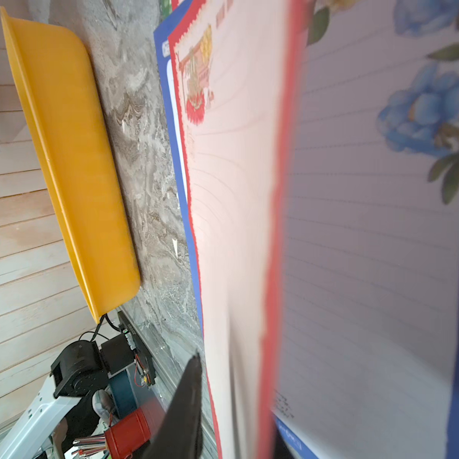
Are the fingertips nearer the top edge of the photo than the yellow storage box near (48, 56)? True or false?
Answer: False.
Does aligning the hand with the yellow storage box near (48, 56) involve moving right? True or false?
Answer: False.
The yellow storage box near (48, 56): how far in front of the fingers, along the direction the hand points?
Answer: 239 mm.
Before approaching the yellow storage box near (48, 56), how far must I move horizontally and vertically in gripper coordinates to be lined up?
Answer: Left: 174 mm, then up: 115 mm.
